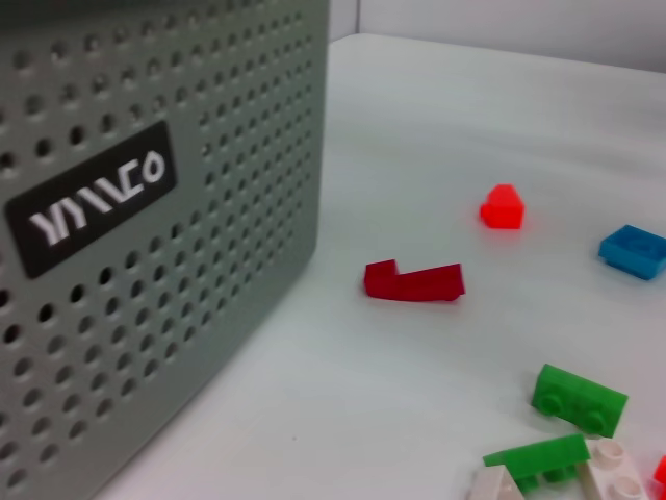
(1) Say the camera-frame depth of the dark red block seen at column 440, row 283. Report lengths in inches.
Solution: Its depth is about 12.2 inches.
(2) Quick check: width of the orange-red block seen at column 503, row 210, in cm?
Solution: Roughly 2.4 centimetres.
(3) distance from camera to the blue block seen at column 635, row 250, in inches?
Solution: Roughly 13.4 inches.
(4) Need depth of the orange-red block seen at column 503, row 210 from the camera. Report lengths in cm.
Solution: Maybe 37.9 centimetres.
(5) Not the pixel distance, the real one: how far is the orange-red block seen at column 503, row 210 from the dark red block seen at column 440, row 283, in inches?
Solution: Straight line: 3.7 inches.
